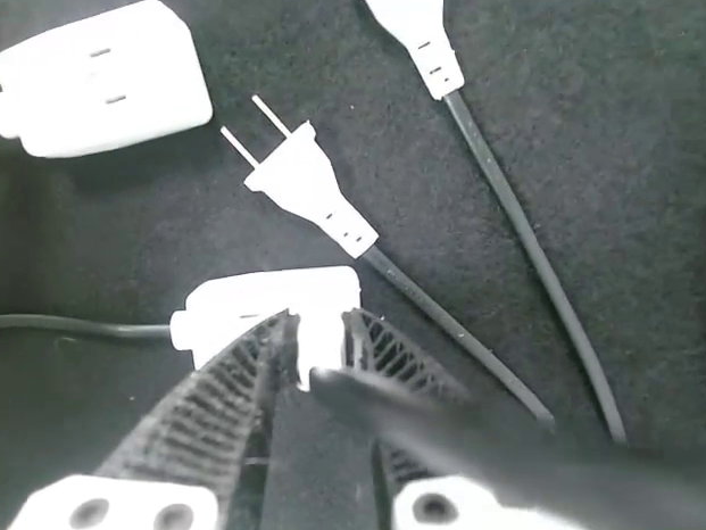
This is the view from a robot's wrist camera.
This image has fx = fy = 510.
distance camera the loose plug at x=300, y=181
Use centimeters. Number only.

14.7

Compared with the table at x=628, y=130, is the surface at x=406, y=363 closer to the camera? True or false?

true

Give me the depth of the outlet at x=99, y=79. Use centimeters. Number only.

13.2

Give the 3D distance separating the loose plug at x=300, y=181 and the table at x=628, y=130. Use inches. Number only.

3.7

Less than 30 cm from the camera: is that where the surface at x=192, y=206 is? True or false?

true

